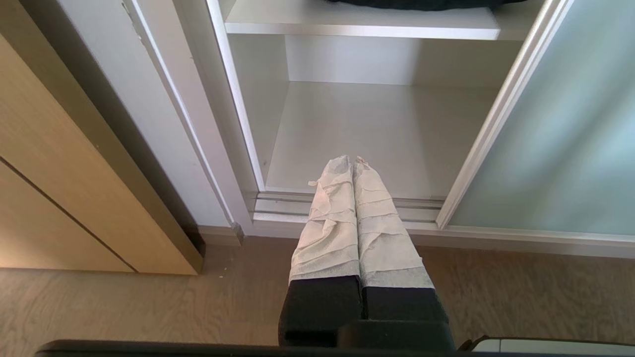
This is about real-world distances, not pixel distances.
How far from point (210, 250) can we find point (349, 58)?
2.592ft

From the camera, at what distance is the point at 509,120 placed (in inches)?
21.48

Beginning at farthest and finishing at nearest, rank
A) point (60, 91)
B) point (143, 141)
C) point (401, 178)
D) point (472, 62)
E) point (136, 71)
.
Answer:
1. point (472, 62)
2. point (401, 178)
3. point (143, 141)
4. point (136, 71)
5. point (60, 91)

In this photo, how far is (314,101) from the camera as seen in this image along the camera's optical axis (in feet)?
3.818

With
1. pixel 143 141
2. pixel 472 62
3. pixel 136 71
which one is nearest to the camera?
pixel 136 71

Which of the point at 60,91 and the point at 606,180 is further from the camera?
the point at 606,180

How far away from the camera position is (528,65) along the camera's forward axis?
45.7cm

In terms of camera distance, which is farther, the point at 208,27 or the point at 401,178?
the point at 401,178

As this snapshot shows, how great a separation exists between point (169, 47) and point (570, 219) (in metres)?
0.921

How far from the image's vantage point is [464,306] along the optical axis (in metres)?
0.795

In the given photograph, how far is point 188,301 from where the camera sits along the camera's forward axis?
82.8 centimetres

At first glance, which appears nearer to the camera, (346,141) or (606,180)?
(606,180)

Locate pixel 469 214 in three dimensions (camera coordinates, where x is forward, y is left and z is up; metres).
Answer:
(0.788, -0.368, -0.077)

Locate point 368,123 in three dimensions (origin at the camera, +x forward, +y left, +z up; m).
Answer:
(1.084, -0.167, 0.199)

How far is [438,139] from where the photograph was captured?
1.034 m

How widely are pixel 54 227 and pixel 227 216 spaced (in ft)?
1.198

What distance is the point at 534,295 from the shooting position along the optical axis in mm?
804

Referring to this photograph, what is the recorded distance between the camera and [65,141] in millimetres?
434

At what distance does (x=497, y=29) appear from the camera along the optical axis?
51.3 centimetres

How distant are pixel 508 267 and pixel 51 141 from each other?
1006 mm

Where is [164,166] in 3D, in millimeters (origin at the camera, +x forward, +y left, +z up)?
(644, 308, 33)

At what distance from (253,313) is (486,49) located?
1.089 m

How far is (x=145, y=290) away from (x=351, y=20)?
2.694 feet
